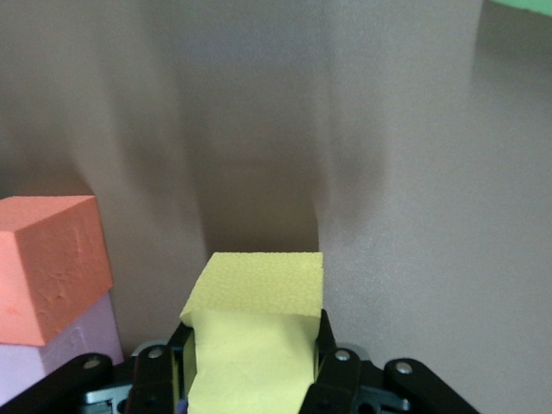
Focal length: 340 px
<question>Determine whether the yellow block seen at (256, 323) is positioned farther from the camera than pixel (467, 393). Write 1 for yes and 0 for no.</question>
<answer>0</answer>
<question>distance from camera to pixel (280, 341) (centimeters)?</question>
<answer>12.9</answer>
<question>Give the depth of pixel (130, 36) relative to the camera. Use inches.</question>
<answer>6.8</answer>
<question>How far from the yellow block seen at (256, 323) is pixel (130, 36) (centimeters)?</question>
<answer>15.8</answer>
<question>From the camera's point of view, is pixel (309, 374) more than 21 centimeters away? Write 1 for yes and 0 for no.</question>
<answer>0</answer>
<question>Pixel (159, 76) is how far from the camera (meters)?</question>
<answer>0.178</answer>
